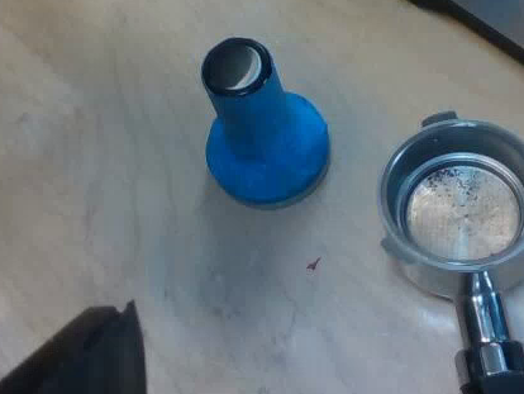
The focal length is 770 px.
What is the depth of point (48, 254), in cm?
31.6
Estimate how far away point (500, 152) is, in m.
0.283
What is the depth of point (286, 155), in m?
0.301
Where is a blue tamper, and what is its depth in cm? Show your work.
Position in the image: (268, 136)
Opposite edges: (212, 124), (322, 118)
Apparent size = √((322 - 212)² + (124 - 118)²) = 110 px
Real size ≈ 4.5 cm
Depth = focal length · real size / apparent size = 770 · 4.5 / 110 = 31.5 cm
